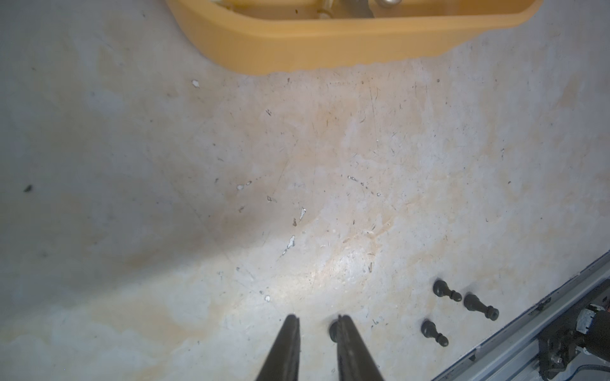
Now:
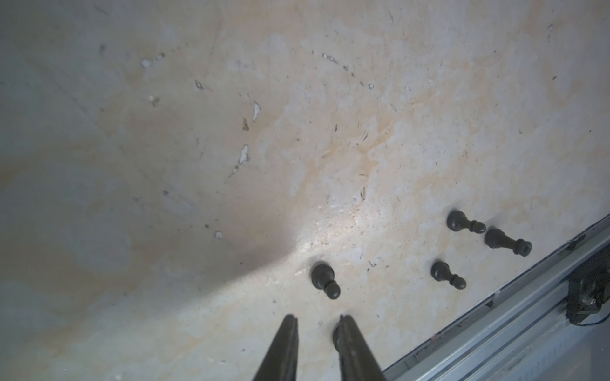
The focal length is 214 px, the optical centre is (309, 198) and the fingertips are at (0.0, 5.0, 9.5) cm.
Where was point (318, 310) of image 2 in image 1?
[332, 360]
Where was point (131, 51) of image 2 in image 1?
[232, 181]
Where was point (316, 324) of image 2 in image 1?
[330, 371]
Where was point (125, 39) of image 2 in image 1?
[230, 174]
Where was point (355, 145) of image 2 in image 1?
[366, 233]
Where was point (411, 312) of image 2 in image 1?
[405, 364]
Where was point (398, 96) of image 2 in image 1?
[397, 200]
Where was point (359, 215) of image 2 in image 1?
[367, 283]
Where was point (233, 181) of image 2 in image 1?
[282, 259]
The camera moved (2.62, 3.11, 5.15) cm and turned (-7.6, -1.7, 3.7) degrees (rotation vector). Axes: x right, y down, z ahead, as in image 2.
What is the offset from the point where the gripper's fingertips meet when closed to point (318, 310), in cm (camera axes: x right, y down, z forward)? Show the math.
In image 1: (332, 360)
Lens distortion: small
Without the rotation = (332, 360) rotated by (7.6, 1.7, -3.7) degrees = (345, 318)
Disparity in x = 345 − 318 = 27 px
Pixels from centre = 345 − 309 = 36 px
Depth = (focal length × move right − pixels from centre × move ahead) ÷ disparity = (214 × 2.62 − 36 × 5.15) ÷ 27 = (560.68 − 185.4) ÷ 27 = 375.28 ÷ 27 = 13.9 cm
Right of the camera ≈ 0.5 cm
Down from the camera ≈ 6.9 cm
From the fingertips = (right, down, depth) − fingertips = (0.5, 6.9, 13.9) − (0.0, 5.0, 9.5) = (0.5, 1.9, 4.4) cm
Between the fingers? no
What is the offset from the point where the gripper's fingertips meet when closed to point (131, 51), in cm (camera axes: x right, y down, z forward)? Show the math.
In image 1: (232, 181)
Lens distortion: small
Without the rotation = (232, 181) rotated by (7.6, 1.7, -3.7) degrees = (236, 157)
Disparity in y = 157 − 51 = 106 px
Pixels from centre = 157 − 198 = -41 px
Depth = (focal length × move down − pixels from centre × move ahead) ÷ disparity = (214 × 3.11 − (-41) × 5.15) ÷ 106 = (665.54 − (-211.15)) ÷ 106 = 876.69 ÷ 106 = 8.3 cm
Right of the camera ≈ -6.9 cm
Down from the camera ≈ -5.3 cm
From the fingertips = (right, down, depth) − fingertips = (-6.9, -5.3, 8.3) − (0.0, 5.0, 9.5) = (-6.9, -10.3, -1.2) cm
Between the fingers? no
